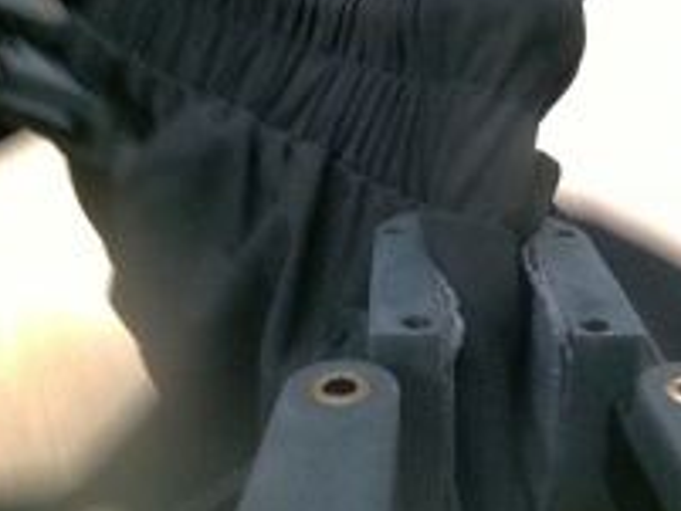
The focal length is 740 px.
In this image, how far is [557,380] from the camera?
7.8 centimetres

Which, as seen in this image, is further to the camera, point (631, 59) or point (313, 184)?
point (631, 59)

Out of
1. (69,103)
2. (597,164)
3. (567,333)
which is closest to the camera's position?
(567,333)

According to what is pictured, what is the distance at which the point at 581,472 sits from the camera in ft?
0.26

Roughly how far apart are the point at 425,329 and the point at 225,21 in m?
0.12

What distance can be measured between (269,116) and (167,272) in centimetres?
4.5

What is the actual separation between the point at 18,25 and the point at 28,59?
3.0cm

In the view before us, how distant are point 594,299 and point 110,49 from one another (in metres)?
0.15

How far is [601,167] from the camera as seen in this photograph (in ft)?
1.22

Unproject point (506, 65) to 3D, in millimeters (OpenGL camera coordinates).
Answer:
(24, 27, -103)

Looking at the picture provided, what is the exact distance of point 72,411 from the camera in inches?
14.39

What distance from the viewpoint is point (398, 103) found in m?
0.13

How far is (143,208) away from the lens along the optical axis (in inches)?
7.21

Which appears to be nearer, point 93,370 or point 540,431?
point 540,431

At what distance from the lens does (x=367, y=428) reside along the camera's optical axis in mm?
65

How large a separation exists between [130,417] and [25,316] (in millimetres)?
117

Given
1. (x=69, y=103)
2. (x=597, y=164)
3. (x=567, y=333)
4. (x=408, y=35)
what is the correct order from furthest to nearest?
(x=597, y=164) → (x=69, y=103) → (x=408, y=35) → (x=567, y=333)

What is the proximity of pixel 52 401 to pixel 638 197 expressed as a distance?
0.30 m

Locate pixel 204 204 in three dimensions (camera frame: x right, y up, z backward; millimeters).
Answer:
(-30, 12, -171)

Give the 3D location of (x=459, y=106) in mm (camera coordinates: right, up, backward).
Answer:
(18, 22, -108)

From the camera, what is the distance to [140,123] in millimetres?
189

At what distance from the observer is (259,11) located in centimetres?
16.7

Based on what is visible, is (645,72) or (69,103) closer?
(69,103)
